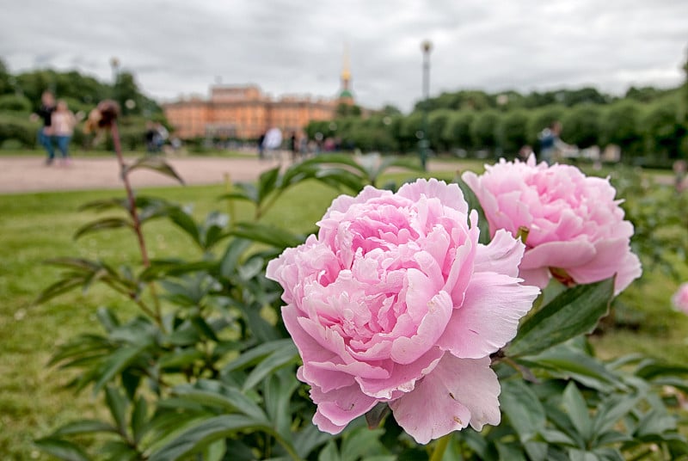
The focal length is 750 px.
### Tell me the width of the large pink peony bloom seen at 402,309 in the real world. Answer in mm. Digits only.
139

### how far away is the pink petal seen at 450,399 from the large pink peony bloom seen at 402,309
Answer in mm. Digits only.
55

### Give me the depth of the large pink peony bloom seen at 402,309. Answer in mm. Digits only.
405

### At what distance from the camera does the pink petal seen at 450,399 appear, in mm? Digits only.
404

